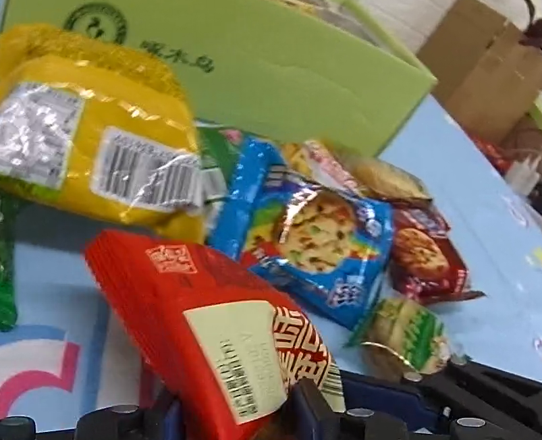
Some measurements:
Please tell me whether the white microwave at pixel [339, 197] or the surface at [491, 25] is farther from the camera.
There isn't a white microwave in this view.

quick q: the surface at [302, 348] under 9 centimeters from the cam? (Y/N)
N

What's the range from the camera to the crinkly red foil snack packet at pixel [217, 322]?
about 13.2 centimeters

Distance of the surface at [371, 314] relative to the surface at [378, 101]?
about 16.6 centimeters

